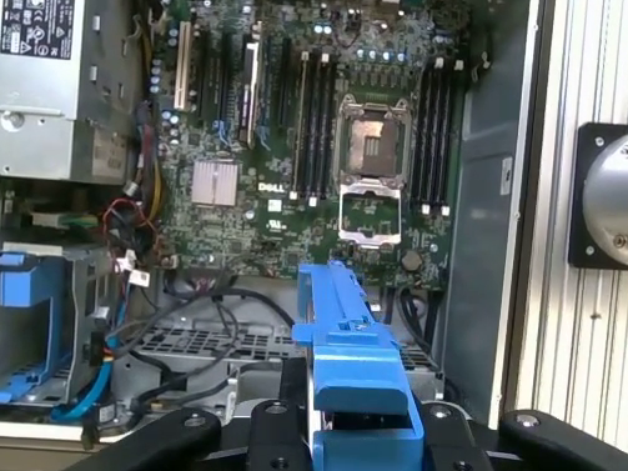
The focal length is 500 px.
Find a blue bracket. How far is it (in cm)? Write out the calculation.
Position in the image: (367, 469)
Opposite edges: (314, 392), (405, 378)
Span in pixels = sqrt((405 - 314)^2 + (392 - 378)^2) = 92 px
Physical span: about 2.0 cm
Distance from the camera = focal length * physical span / span in pixels = 500 * 2.0 / 92 = 10.9 cm
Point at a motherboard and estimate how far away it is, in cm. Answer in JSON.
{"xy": [309, 114], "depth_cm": 50.8}
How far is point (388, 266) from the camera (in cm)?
52.5
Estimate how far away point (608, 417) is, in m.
0.566
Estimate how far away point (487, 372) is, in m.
0.394
